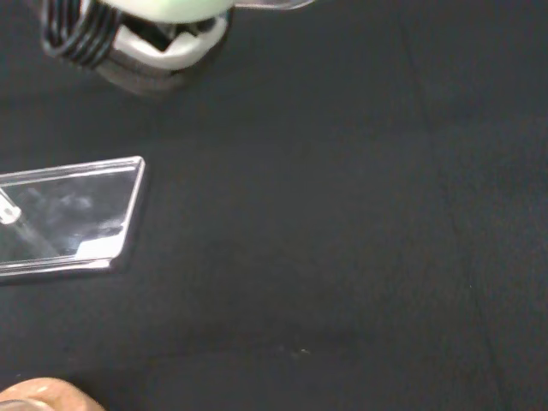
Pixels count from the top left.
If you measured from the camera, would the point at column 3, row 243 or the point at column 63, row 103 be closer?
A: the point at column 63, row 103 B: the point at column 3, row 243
B

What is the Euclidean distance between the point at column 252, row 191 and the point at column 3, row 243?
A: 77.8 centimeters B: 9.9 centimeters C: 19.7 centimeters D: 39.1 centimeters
C

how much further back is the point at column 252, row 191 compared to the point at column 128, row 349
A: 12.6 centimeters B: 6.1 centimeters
B

